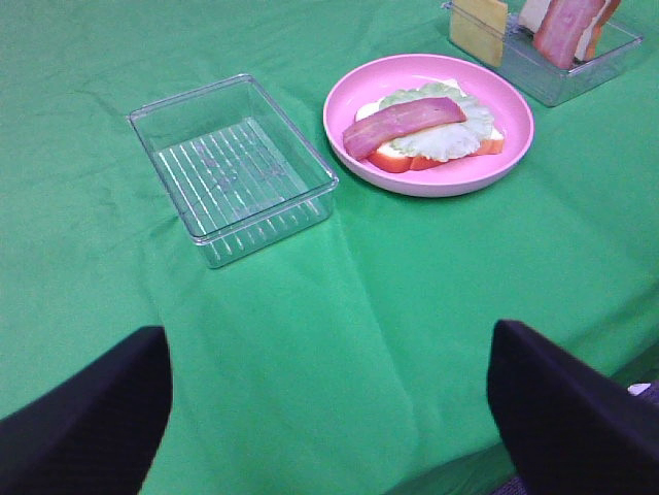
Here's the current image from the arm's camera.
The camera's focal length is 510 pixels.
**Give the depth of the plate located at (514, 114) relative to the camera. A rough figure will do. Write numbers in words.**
fifty-three centimetres

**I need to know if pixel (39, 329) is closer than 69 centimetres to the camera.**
yes

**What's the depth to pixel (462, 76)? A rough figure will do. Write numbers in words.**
fifty-seven centimetres

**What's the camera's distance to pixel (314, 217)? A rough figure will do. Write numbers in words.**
forty-six centimetres

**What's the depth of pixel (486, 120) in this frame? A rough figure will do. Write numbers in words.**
fifty-two centimetres

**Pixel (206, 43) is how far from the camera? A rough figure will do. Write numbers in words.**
sixty-seven centimetres

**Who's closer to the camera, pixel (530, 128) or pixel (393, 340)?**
pixel (393, 340)

